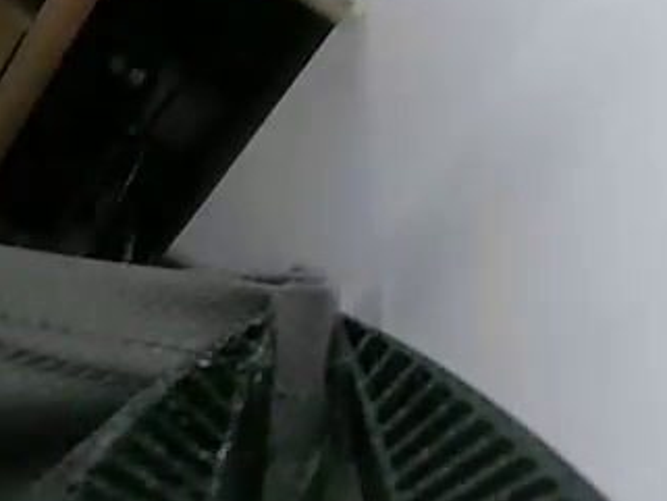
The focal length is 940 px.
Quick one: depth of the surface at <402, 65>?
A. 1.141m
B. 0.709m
A
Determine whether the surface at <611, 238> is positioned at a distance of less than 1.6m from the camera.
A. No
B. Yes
B
